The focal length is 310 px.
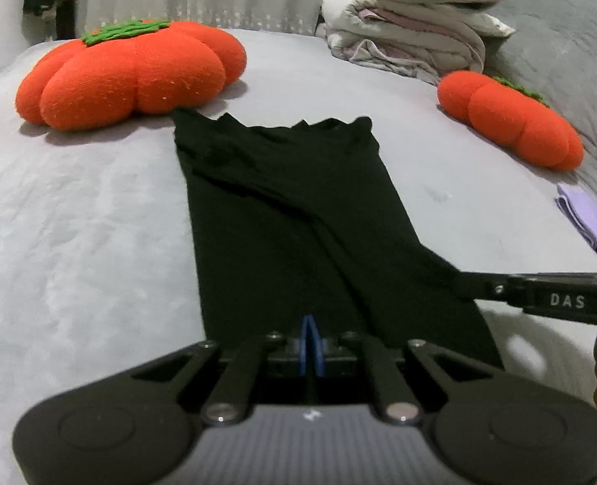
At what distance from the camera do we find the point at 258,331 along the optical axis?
16.3 centimetres

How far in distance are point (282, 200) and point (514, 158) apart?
0.532 meters

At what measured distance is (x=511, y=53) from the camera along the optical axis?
28.66 inches

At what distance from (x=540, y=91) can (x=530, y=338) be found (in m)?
0.913

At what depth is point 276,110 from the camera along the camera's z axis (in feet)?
1.339

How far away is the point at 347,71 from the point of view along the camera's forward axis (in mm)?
691

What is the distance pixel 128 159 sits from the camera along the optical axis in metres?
0.270

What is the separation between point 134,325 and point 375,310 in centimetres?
14.7

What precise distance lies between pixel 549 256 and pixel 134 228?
43.5 centimetres

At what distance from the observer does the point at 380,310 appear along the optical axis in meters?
0.183

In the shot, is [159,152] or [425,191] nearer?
[159,152]

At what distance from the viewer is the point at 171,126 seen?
32.8cm

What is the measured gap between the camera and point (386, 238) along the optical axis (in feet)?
0.752

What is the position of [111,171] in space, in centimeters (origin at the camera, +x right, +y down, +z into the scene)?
(-18.3, -7.0, 25.3)

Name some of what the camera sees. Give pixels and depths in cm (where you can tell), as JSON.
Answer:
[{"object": "folded lilac cloth", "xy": [596, 230]}, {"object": "black garment", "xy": [289, 222], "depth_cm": 22.6}, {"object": "smaller orange pumpkin cushion", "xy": [514, 123], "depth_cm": 44.9}, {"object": "grey bed sheet", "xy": [80, 222], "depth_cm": 20.1}, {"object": "large orange pumpkin cushion", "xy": [133, 74], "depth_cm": 28.1}]

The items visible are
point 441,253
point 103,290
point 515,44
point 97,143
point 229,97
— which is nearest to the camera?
point 103,290

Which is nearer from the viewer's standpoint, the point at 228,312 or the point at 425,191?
the point at 228,312

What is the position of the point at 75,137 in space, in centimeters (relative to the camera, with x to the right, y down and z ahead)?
(-27.9, -13.2, 28.9)
